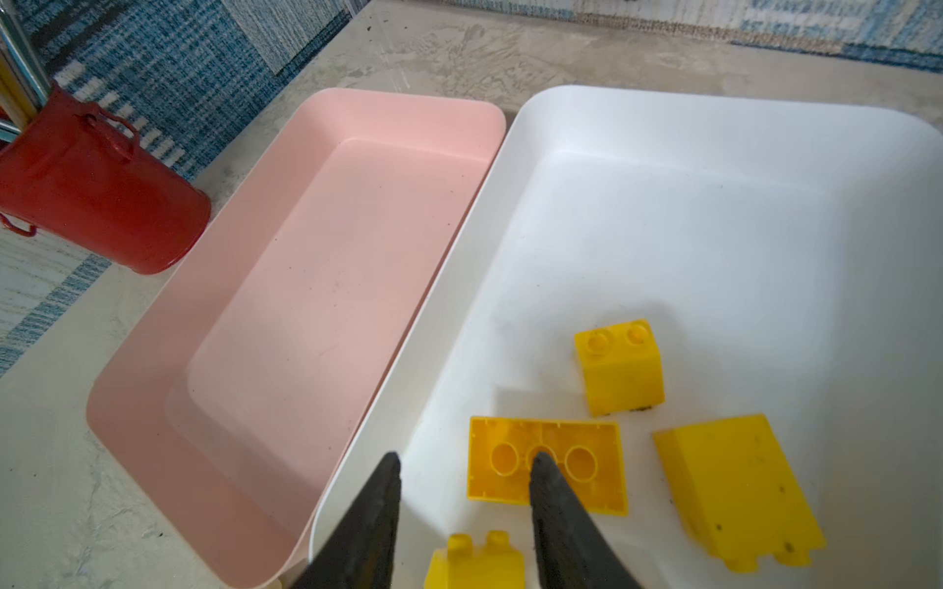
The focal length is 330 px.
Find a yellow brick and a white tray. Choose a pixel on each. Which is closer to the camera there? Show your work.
Yellow brick: pixel (474, 561), depth ~ 12.6 cm
White tray: pixel (715, 229), depth ~ 18.3 cm
Compare the depths: 12.6 < 18.3
Closer: yellow brick
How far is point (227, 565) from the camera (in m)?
0.145
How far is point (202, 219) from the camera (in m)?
0.309
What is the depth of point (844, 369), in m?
0.140
